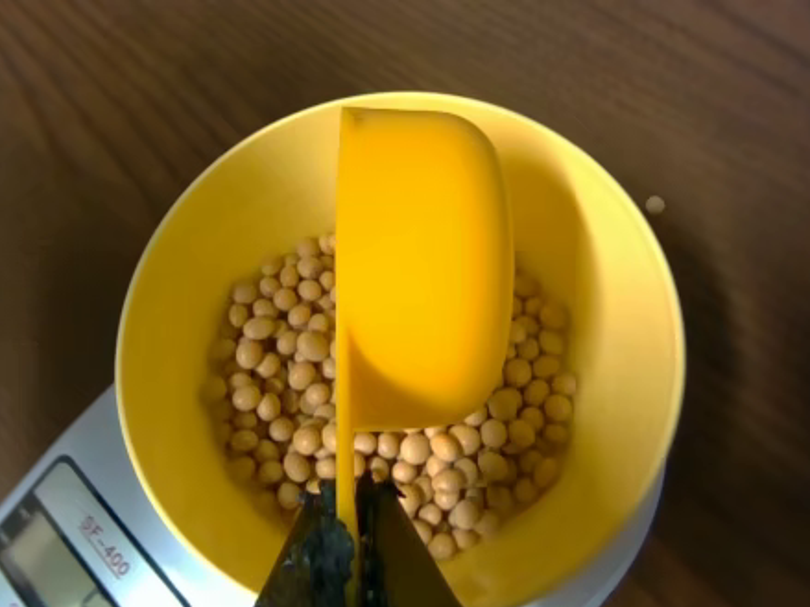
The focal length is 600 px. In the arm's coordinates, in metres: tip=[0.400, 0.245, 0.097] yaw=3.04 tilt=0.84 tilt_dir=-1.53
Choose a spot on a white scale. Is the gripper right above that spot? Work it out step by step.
White scale: pixel (83, 589)
Going straight down, the gripper lands at: (385, 567)
Gap right in the image ≈ -0.093 m
Gap up in the image ≈ -0.008 m
Image right, in the arm's axes = (cos(yaw), sin(yaw)) = (cos(3.04), sin(3.04)) = (-0.995, 0.101)
Image up, in the arm's axes = (-sin(yaw), cos(yaw)) = (-0.101, -0.995)
Move = gap right × image right + gap up × image up = -0.093 × (-0.995, 0.101) + (-0.008) × (-0.101, -0.995) = (0.093, -0.001) m
Target = tip + move = (0.400, 0.245) + (0.093, -0.001) = (0.493, 0.244) m
Length of the move = √(0.093² + (-0.001)²) = 0.093 m
Lined up (within 0.02 m)? 0.093 ≥ 0.02, so no
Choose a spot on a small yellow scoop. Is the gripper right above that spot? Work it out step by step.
Small yellow scoop: pixel (423, 224)
Going straight down, the gripper lands at: (385, 567)
Gap right in the image ≈ 0.017 m
Gap up in the image ≈ 0.046 m
Image right, in the arm's axes = (cos(yaw), sin(yaw)) = (cos(3.04), sin(3.04)) = (-0.995, 0.101)
Image up, in the arm's axes = (-sin(yaw), cos(yaw)) = (-0.101, -0.995)
Move = gap right × image right + gap up × image up = 0.017 × (-0.995, 0.101) + 0.046 × (-0.101, -0.995) = (-0.022, -0.044) m
Target = tip + move = (0.400, 0.245) + (-0.022, -0.044) = (0.378, 0.201) m
Length of the move = √((-0.022)² + (-0.044)²) = 0.049 m
Lined up (within 0.02 m)? 0.049 ≥ 0.02, so no
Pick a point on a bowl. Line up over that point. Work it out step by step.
Bowl: pixel (255, 203)
Going straight down, the gripper lands at: (385, 567)
Gap right in the image ≈ -0.026 m
Gap up in the image ≈ 0.088 m
Image right, in the arm's axes = (cos(yaw), sin(yaw)) = (cos(3.04), sin(3.04)) = (-0.995, 0.101)
Image up, in the arm's axes = (-sin(yaw), cos(yaw)) = (-0.101, -0.995)
Move = gap right × image right + gap up × image up = -0.026 × (-0.995, 0.101) + 0.088 × (-0.101, -0.995) = (0.017, -0.090) m
Target = tip + move = (0.400, 0.245) + (0.017, -0.090) = (0.417, 0.155) m
Length of the move = √(0.017² + (-0.090)²) = 0.092 m
Lined up before moving (within 0.02 m)? 0.092 ≥ 0.02, so no
